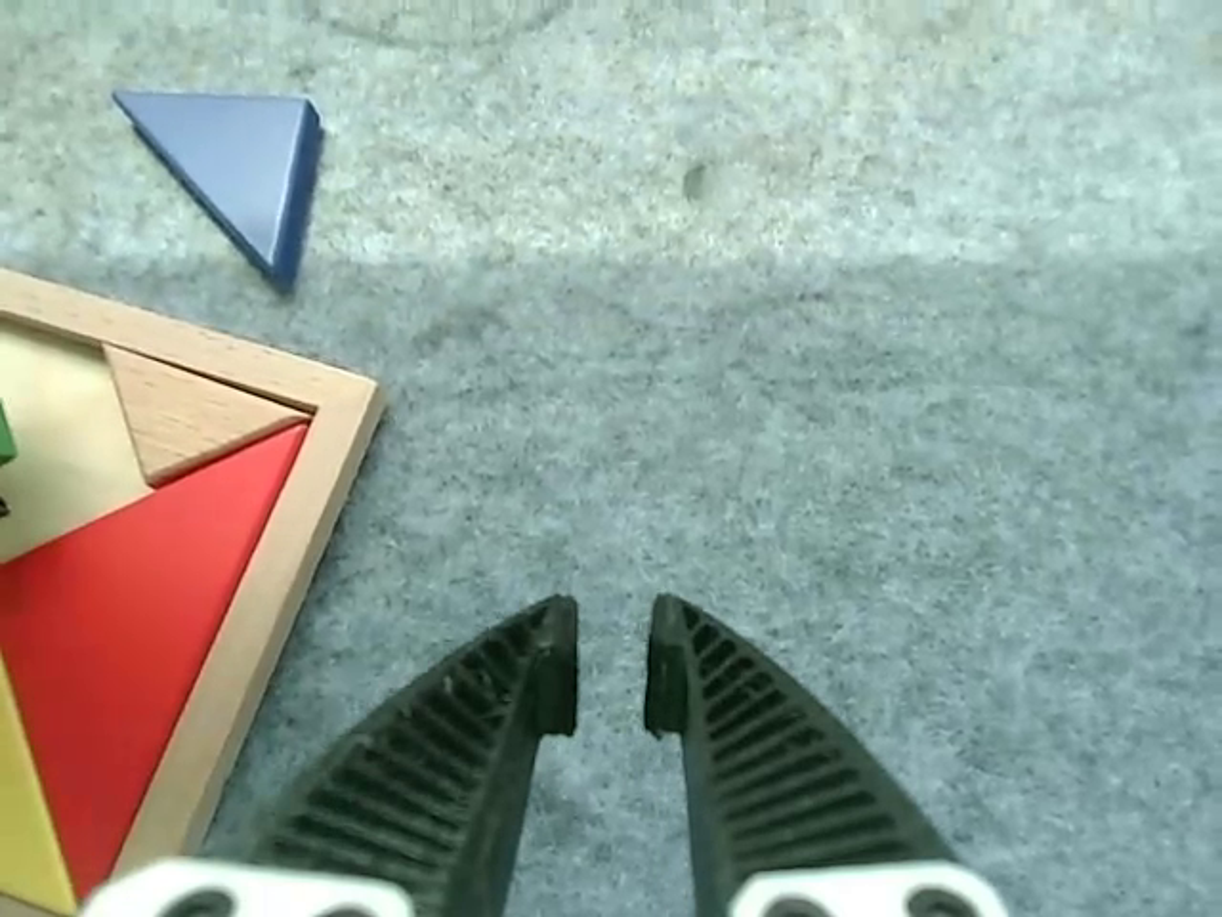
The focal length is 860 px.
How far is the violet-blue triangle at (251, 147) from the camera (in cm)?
19.9
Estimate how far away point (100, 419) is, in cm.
18.4
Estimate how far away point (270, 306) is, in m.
0.20
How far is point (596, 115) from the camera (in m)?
0.21
